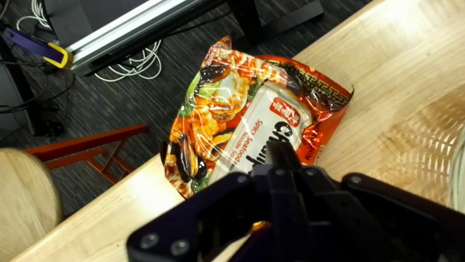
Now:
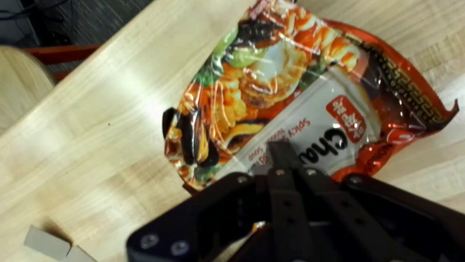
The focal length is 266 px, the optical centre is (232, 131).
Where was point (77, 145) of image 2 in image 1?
out of view
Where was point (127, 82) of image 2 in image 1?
[136, 212]
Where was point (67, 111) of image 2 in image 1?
[83, 235]
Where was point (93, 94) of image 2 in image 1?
[107, 220]
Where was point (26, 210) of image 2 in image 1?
out of view
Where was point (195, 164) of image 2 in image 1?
moved
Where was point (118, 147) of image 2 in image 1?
out of view
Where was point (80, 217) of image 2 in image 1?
out of view
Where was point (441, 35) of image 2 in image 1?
hidden
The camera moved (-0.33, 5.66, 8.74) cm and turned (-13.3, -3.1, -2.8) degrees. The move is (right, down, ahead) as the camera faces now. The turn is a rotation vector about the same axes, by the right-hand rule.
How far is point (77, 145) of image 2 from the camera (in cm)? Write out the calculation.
In image 1: out of view, so can't triangulate
Estimated depth ≈ 27.0 cm
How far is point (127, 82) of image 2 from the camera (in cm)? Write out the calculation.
In image 1: (136, 212)
Lens distortion: small
With the camera's turn undone = (136, 212) rotated by (13.3, 3.1, 2.8) degrees = (153, 143)
Disparity in y = 143 - 82 = 61 px
Pixels from centre = 143 - 131 = 12 px
Depth = (focal length · move down - pixels from centre · move ahead) / disparity = (266 · 5.66 - 12 · 8.74) / 61 = (1505.56 - 104.88) / 61 = 1400.68 / 61 = 23.0 cm
